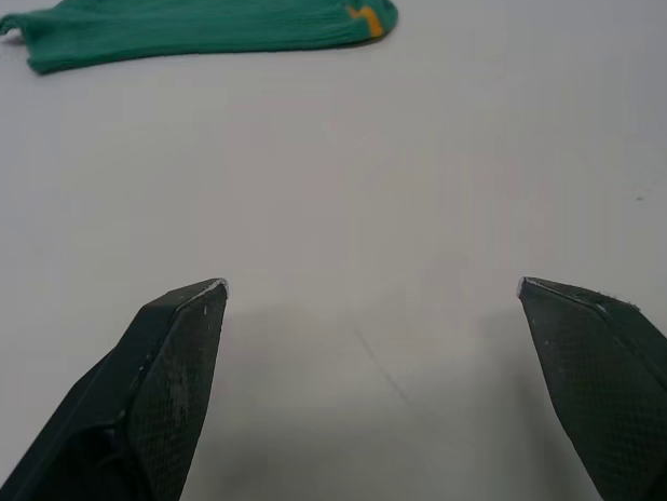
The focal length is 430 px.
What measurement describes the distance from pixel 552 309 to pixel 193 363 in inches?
2.85

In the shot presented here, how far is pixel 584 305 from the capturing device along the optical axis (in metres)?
0.074

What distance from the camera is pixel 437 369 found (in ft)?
0.356

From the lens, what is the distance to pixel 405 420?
0.332 ft

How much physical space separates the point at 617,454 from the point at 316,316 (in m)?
0.073

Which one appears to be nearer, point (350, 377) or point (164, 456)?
point (164, 456)

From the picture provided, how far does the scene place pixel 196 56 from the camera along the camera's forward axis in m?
0.221

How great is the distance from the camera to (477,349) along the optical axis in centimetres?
11.0

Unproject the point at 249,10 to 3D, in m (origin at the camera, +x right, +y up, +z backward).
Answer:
(-0.047, 0.136, -0.235)

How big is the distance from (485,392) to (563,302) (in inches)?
1.37

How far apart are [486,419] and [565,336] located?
0.104 ft

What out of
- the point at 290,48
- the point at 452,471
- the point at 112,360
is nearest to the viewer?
the point at 112,360

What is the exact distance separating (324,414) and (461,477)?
3.4 centimetres

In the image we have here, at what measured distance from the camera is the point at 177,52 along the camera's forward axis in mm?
222

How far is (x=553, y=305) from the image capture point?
0.279 feet

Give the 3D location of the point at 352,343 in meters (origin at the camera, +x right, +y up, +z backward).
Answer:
(0.005, -0.025, -0.113)

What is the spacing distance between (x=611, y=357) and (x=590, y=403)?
0.43 inches

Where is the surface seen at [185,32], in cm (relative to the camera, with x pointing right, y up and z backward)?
(-8.1, 11.9, -22.7)

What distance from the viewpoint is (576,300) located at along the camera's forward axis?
0.077 meters

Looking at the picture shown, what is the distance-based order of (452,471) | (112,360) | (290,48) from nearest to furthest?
(112,360) → (452,471) → (290,48)

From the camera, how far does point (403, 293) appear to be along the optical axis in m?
0.121

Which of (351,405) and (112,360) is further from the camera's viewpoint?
(351,405)

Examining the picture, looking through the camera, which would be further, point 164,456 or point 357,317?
point 357,317
